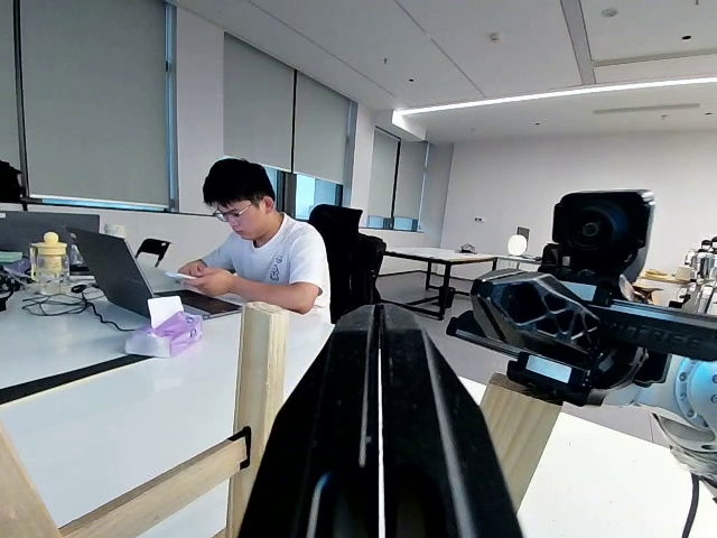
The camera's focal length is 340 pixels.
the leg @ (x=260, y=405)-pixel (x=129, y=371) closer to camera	The leg @ (x=260, y=405).
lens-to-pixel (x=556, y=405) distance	18 cm.
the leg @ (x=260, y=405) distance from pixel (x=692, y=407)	26 cm.
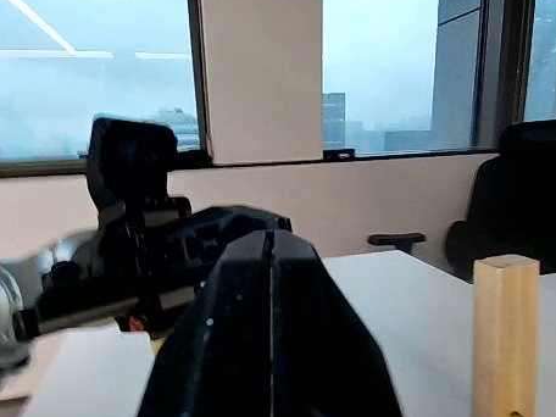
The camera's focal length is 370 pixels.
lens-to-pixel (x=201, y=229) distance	20 cm.
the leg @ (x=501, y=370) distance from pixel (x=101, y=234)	25 cm.
